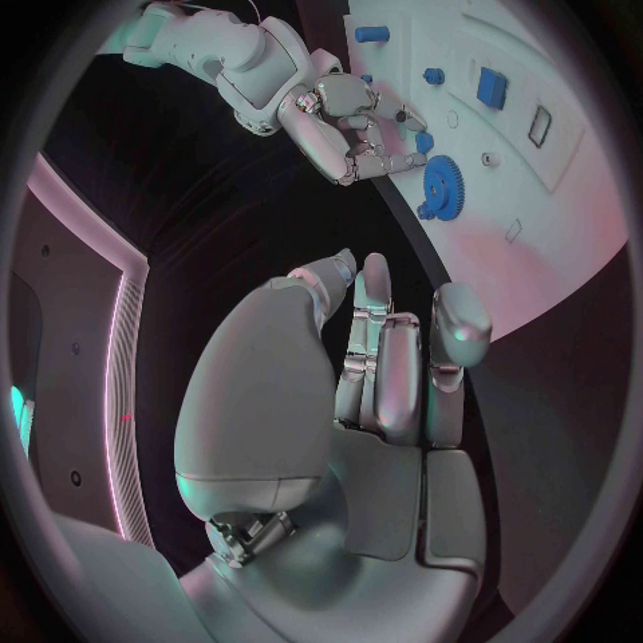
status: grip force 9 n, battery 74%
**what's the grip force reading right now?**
9 n

**distance from camera to the surface at (x=478, y=241)?**
145mm.

**Tell me which of the surface at (x=462, y=209) and the surface at (x=172, y=417) sits nearer to the lens.**
The surface at (x=462, y=209).

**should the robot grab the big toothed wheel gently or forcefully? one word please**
gently

**Of the gear near (x=440, y=181) and the surface at (x=308, y=170), which one is farther from the camera?**
The surface at (x=308, y=170).

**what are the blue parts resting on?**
a white board or table

**I need the actual distance from the surface at (x=462, y=209) to the gear near (x=440, y=181), not the on-screen one.**
36mm.

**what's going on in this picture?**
a wrist camera looks past a grey robot hand in the foreground while another robot arm reaches toward a white surface with blue parts on it.

